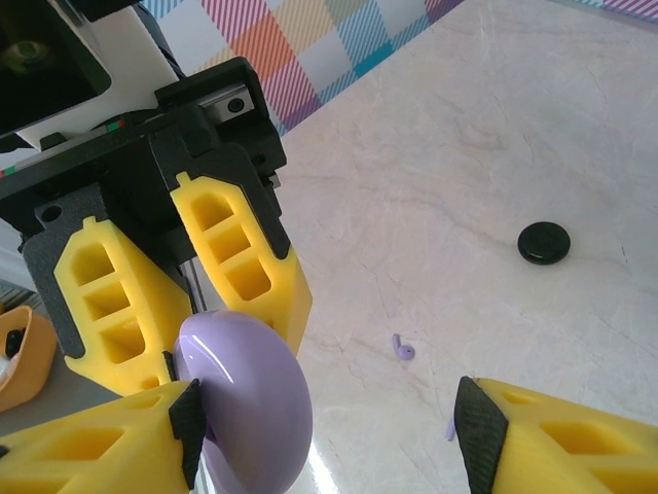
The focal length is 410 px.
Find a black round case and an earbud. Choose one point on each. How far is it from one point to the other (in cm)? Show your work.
Black round case: at (544, 243), depth ≈ 41.8 cm
Earbud: at (403, 350), depth ≈ 43.7 cm
Difference across the image ≈ 18.4 cm
Depth difference = 43.7 - 41.8 = 1.9 cm
Total distance = sqrt(difference across the image^2 + depth difference^2) = sqrt(18.4^2 + 1.9^2) = 18.5 cm
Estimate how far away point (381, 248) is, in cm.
52.3
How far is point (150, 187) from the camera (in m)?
0.138
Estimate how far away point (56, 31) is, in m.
0.082
